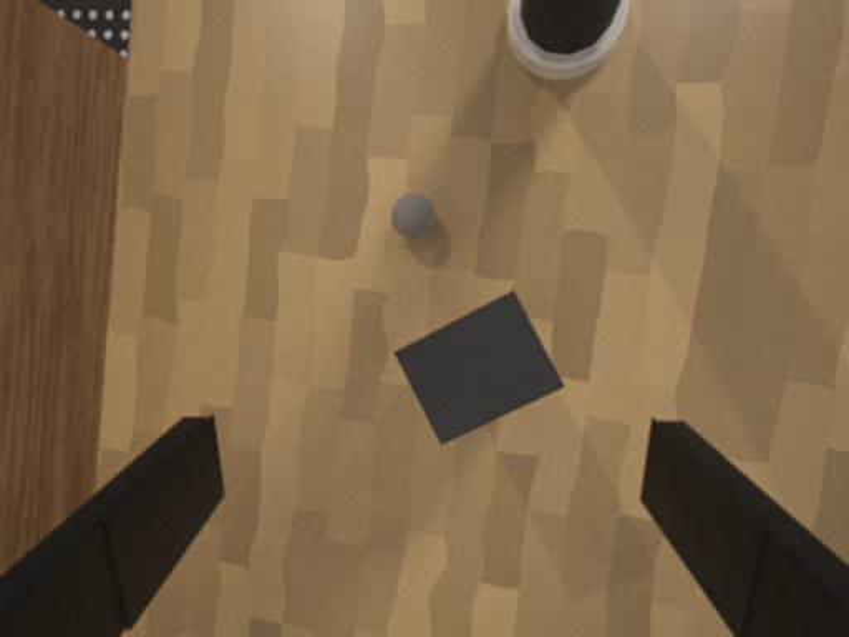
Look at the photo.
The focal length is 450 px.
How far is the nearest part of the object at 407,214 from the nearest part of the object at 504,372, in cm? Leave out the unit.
7.6
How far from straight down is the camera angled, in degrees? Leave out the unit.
10
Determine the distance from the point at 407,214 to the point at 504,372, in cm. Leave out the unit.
18.2
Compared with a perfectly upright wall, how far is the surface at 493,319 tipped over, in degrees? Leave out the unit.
90
